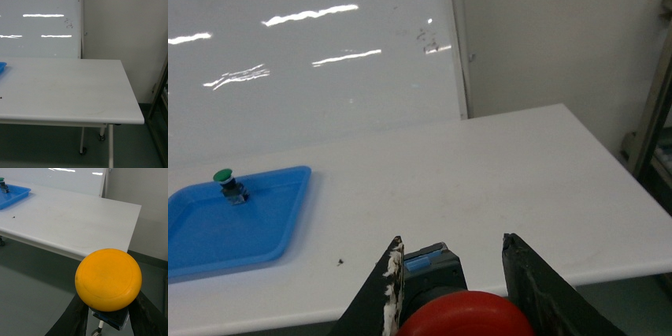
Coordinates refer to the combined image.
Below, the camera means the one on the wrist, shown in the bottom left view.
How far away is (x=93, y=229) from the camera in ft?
1.93

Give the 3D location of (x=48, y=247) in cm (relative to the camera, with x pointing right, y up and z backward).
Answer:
(-13.4, 1.6, -54.1)

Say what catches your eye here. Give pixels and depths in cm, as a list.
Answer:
- yellow button (108, 279): 7.1 cm

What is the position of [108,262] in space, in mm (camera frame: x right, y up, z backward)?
(13, -6, -77)

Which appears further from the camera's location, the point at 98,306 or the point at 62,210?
the point at 62,210

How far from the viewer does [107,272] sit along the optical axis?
2.89 inches

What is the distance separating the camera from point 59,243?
0.52 meters

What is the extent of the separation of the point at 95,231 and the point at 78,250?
137 mm

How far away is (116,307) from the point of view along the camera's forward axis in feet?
0.22

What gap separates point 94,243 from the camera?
520mm

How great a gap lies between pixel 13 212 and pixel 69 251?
0.38 meters

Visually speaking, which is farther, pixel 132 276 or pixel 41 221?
pixel 41 221

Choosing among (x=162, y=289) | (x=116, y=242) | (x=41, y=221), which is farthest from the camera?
(x=162, y=289)

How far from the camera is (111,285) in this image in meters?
0.07

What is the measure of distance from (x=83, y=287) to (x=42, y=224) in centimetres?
57.9

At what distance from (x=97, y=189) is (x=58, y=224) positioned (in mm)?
390

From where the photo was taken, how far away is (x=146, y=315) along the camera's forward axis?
6.6 centimetres

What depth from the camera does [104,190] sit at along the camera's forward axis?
82.8 centimetres
